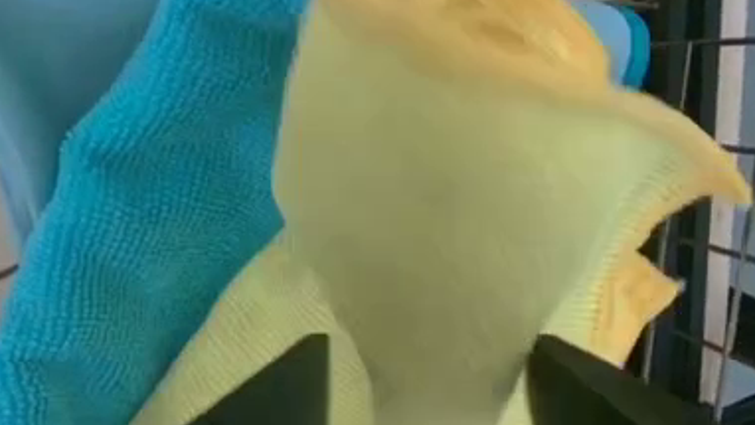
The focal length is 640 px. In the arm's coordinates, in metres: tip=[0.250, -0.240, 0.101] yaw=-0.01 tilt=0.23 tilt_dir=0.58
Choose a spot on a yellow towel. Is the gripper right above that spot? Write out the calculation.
Yellow towel: at (465, 165)
Going straight down, the gripper lands at: (430, 355)
Offset right in the image ≈ 0.001 m
Offset up in the image ≈ 0.033 m
Image right, in the arm's axes = (cos(yaw), sin(yaw)) = (cos(-0.01), sin(-0.01)) = (1.000, -0.010)
Image up, in the arm's axes = (-sin(yaw), cos(yaw)) = (0.010, 1.000)
Move = offset right · image right + offset up · image up = 0.001 · (1.000, -0.010) + 0.033 · (0.010, 1.000) = (0.001, 0.033) m
New position = tip + move = (0.250, -0.240) + (0.001, 0.033) = (0.251, -0.207) m
Length of the move = √(0.001² + 0.033²) = 0.033 m
Lined up (within 0.02 m)? 0.033 ≥ 0.02, so no
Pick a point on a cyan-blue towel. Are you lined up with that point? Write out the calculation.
Cyan-blue towel: at (127, 226)
Going straight down, the gripper lands at: (430, 355)
Offset right in the image ≈ -0.054 m
Offset up in the image ≈ 0.016 m
Image right, in the arm's axes = (cos(yaw), sin(yaw)) = (cos(-0.01), sin(-0.01)) = (1.000, -0.010)
Image up, in the arm's axes = (-sin(yaw), cos(yaw)) = (0.010, 1.000)
Move = offset right · image right + offset up · image up = -0.054 · (1.000, -0.010) + 0.016 · (0.010, 1.000) = (-0.054, 0.017) m
New position = tip + move = (0.250, -0.240) + (-0.054, 0.017) = (0.196, -0.223) m
Length of the move = √((-0.054)² + 0.017²) = 0.057 m
Lined up (within 0.02 m)? 0.057 ≥ 0.02, so no
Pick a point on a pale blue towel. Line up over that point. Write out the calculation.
Pale blue towel: at (10, 6)
Going straight down, the gripper lands at: (430, 355)
Offset right in the image ≈ -0.072 m
Offset up in the image ≈ 0.058 m
Image right, in the arm's axes = (cos(yaw), sin(yaw)) = (cos(-0.01), sin(-0.01)) = (1.000, -0.010)
Image up, in the arm's axes = (-sin(yaw), cos(yaw)) = (0.010, 1.000)
Move = offset right · image right + offset up · image up = -0.072 · (1.000, -0.010) + 0.058 · (0.010, 1.000) = (-0.071, 0.059) m
New position = tip + move = (0.250, -0.240) + (-0.071, 0.059) = (0.179, -0.181) m
Length of the move = √((-0.071)² + 0.059²) = 0.092 m
Lined up already (within 0.02 m)? 0.092 ≥ 0.02, so no
